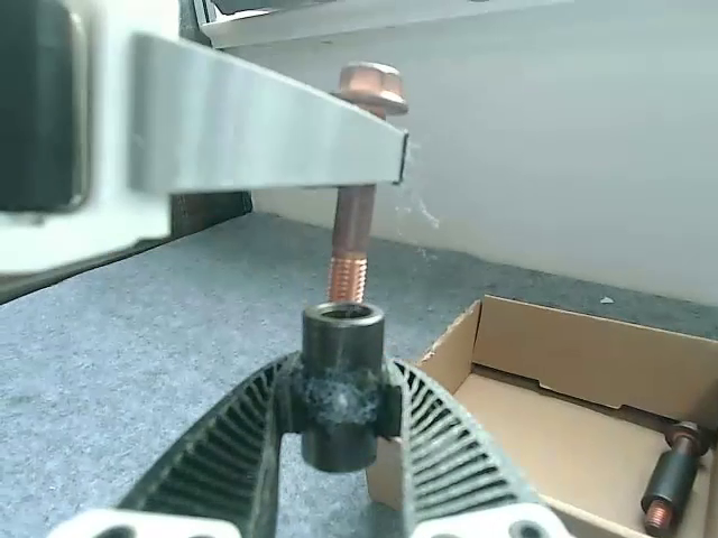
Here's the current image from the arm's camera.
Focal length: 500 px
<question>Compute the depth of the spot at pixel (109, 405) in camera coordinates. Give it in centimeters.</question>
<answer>about 37.3 cm</answer>
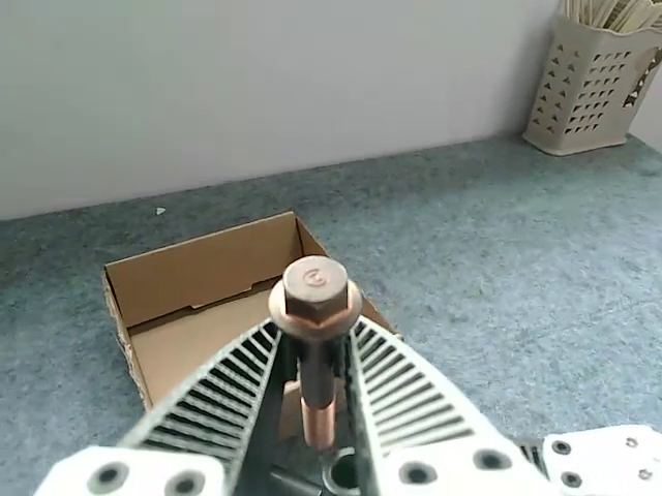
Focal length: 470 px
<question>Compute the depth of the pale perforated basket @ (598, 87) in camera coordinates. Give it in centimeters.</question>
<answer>about 57.7 cm</answer>
